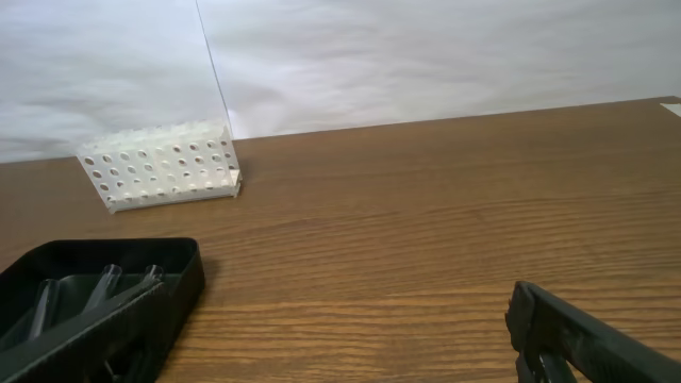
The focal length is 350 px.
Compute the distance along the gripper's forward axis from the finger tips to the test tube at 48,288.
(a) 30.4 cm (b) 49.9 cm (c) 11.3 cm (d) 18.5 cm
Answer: d
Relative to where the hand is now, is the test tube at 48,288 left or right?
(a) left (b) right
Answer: a
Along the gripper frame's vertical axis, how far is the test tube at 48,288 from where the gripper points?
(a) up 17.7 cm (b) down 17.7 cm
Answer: b
